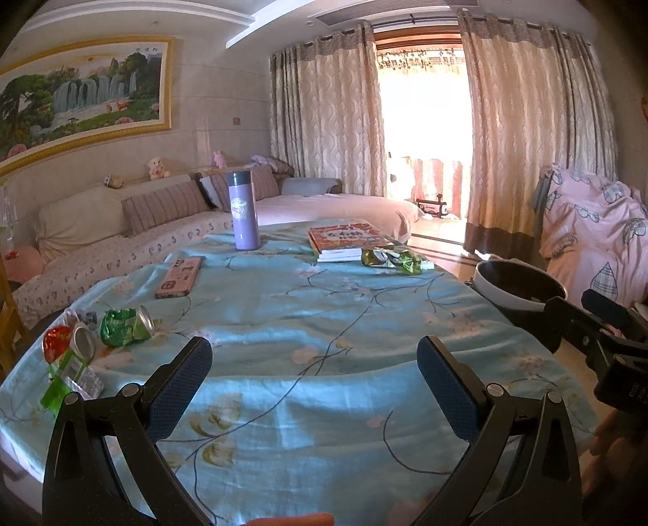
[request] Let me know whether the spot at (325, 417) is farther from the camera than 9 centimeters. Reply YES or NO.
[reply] YES
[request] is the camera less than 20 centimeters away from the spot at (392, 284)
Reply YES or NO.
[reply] NO
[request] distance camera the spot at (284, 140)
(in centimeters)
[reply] Its depth is about 265.0 centimeters.
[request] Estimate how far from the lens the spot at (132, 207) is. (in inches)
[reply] Depth: 59.9 inches.
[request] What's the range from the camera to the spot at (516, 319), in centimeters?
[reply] 27.3 centimeters, roughly.
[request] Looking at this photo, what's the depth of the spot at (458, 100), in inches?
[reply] Roughly 84.8 inches.
